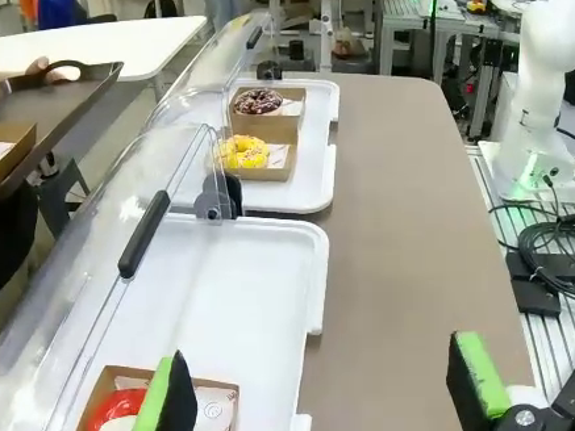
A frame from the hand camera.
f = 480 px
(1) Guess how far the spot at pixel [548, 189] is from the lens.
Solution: Approx. 0.941m.
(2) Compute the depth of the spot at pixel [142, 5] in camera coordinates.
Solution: Approx. 3.926m.
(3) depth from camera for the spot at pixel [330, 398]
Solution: Approx. 0.457m.
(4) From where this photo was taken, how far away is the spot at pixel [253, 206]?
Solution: Approx. 0.662m.
